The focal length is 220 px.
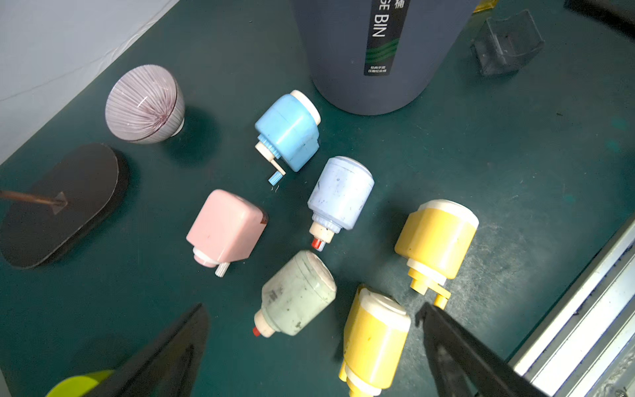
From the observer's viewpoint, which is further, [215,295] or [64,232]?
[64,232]

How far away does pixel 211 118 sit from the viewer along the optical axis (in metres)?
0.36

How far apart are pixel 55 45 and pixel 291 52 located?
36.9cm

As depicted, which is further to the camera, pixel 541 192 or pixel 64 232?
pixel 64 232

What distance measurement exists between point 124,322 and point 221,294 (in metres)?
0.15

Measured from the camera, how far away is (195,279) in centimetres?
30.9

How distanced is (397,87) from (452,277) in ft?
0.65

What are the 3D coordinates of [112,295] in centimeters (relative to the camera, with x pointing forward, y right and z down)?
(32.1, -29.0, 14.0)

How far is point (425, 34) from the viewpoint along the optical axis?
0.632ft

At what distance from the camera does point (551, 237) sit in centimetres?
26.3

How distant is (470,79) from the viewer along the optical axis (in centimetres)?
31.3

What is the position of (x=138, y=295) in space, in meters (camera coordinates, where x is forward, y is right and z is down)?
(0.315, -0.248, 0.138)

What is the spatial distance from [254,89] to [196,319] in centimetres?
34.2

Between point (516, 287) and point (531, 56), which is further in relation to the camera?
point (531, 56)

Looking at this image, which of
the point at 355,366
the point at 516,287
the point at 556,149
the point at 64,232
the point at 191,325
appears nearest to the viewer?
the point at 191,325

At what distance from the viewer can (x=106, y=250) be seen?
0.34 m

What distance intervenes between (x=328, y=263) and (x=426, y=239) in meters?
0.13

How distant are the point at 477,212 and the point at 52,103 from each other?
69.2 cm

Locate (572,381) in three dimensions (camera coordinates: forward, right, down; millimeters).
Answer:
(235, 274, 189)

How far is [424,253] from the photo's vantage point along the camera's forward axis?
0.21 meters

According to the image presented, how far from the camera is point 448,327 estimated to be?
7.6 cm

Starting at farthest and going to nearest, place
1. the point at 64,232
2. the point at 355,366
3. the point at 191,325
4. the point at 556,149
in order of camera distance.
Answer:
the point at 64,232, the point at 556,149, the point at 355,366, the point at 191,325

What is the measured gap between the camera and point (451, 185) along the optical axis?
28.9 cm
